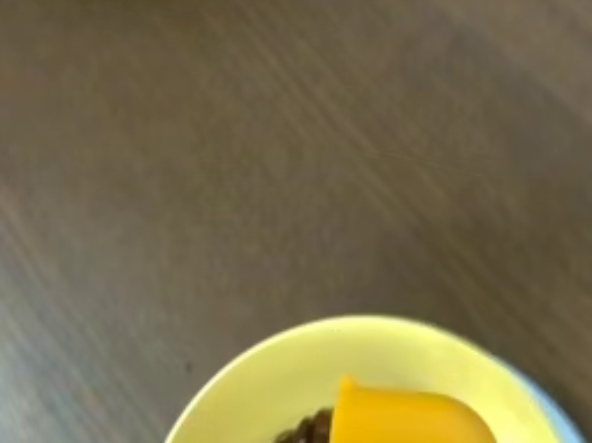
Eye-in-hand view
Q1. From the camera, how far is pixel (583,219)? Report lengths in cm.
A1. approx. 32.2 centimeters

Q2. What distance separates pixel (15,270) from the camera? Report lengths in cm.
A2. approx. 37.4 centimeters

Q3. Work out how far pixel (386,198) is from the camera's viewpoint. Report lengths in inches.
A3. approx. 13.7 inches

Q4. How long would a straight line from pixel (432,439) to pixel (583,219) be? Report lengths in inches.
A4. approx. 9.0 inches

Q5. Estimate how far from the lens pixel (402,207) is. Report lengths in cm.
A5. approx. 34.5 centimeters

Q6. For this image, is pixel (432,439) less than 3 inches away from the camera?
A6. no

